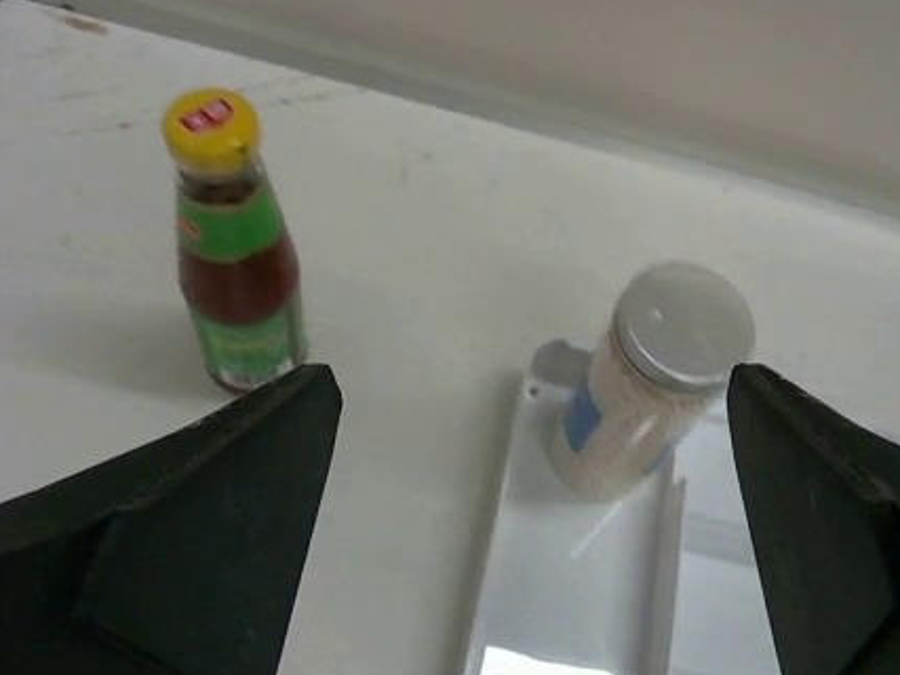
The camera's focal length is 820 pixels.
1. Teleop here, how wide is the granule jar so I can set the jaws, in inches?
2.1 inches
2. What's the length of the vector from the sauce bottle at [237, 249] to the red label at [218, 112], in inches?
2.4 inches
